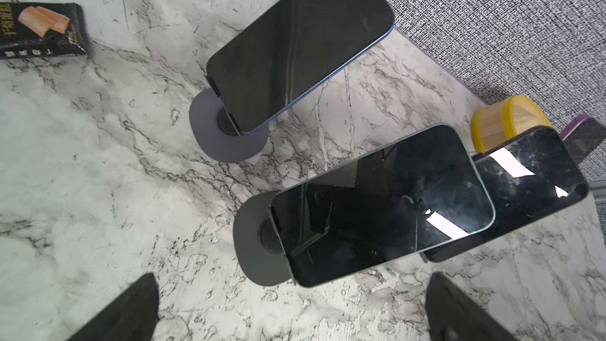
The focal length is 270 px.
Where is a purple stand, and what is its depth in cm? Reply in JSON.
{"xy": [223, 137], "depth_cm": 27.7}
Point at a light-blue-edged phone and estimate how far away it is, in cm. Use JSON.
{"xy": [383, 204], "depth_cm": 18.9}
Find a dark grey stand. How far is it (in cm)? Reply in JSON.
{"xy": [253, 238], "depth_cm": 25.8}
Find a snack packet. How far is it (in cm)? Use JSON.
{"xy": [21, 32], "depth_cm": 21.1}
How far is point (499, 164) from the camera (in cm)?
23.9
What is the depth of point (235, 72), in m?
0.22
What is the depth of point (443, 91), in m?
0.49
